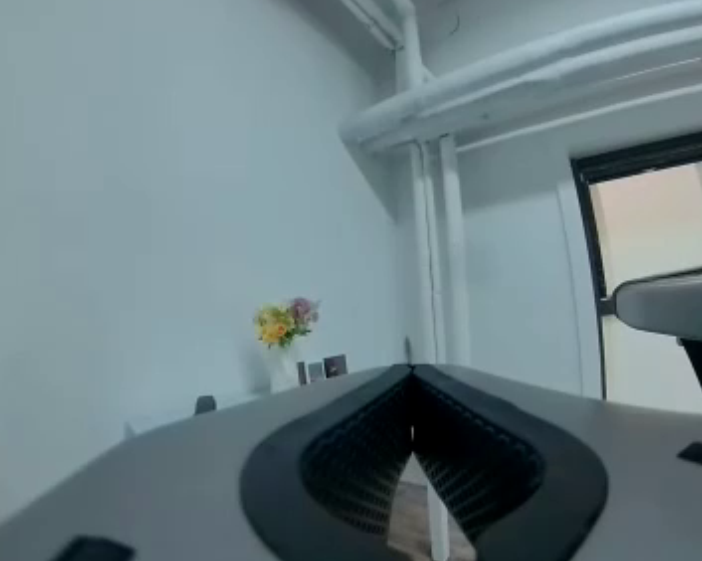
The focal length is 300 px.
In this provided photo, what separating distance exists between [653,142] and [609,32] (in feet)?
2.68

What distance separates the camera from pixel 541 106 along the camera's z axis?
1253 millimetres

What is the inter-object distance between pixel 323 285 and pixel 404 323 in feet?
2.30

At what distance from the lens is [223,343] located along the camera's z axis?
106.8cm

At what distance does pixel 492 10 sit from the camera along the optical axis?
120.9 cm

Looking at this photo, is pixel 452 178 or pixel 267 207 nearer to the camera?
pixel 267 207

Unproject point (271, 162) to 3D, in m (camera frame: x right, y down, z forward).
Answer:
(-0.355, -0.495, 1.222)

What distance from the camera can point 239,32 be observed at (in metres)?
1.04

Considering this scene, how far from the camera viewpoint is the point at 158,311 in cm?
90.8

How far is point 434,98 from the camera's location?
1.16 meters

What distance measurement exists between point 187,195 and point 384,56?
173.8 cm

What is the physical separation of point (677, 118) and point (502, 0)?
1252mm

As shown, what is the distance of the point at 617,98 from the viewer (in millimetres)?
988

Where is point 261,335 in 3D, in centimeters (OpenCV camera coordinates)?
(-27.9, 17.3, 95.2)

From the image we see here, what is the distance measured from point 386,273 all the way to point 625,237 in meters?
1.44

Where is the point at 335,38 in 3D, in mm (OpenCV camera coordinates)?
(-156, -1471, 1493)

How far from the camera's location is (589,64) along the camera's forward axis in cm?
79.5

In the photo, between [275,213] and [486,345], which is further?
[486,345]

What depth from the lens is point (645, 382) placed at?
45.35 inches

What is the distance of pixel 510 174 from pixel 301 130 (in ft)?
3.73

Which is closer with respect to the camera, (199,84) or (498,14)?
(199,84)
